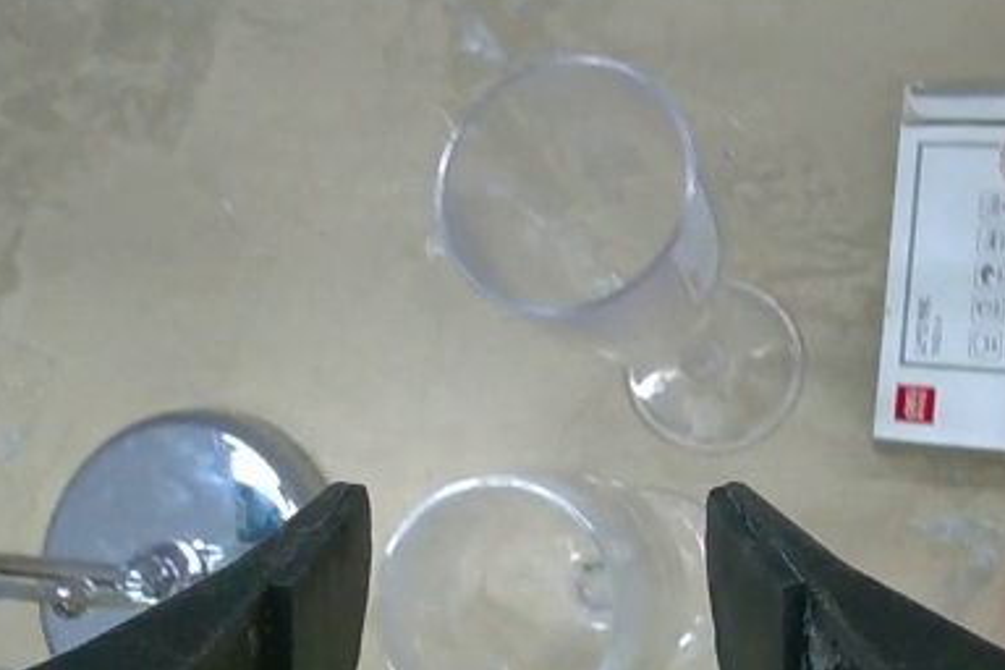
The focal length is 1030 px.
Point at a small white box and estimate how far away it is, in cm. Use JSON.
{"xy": [967, 362], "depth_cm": 33.9}
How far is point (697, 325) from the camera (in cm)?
40.4
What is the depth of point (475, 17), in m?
0.453
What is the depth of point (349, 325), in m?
0.449
